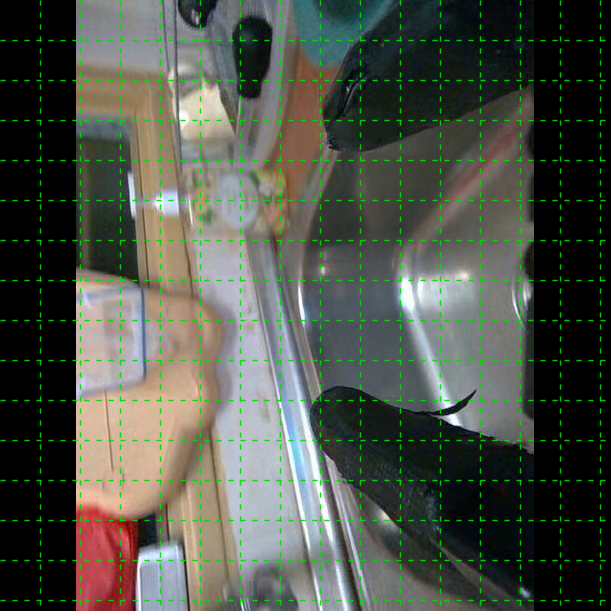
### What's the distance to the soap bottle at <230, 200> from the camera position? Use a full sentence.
The estimated depth of the soap bottle at <230, 200> from the camera is 443 millimeters.

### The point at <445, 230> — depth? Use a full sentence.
The point at <445, 230> sits 422 millimeters from the camera.

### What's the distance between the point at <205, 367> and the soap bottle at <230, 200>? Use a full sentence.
Taking depth into account, the point at <205, 367> and the soap bottle at <230, 200> are 197 millimeters apart.

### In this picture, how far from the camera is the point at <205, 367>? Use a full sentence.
From the lens, the point at <205, 367> is about 461 millimeters away.

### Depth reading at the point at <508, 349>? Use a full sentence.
The picture puts the point at <508, 349> at a depth of 364 millimeters.

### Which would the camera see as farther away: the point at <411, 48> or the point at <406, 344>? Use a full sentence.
Measured from the camera, the farther of the point at <411, 48> and the point at <406, 344> is the point at <406, 344>.

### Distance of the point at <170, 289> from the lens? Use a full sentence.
The distance between the lens and the point at <170, 289> is 517 millimeters.

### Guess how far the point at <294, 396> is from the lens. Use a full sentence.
Looking through the camera, the point at <294, 396> is about 455 millimeters away.

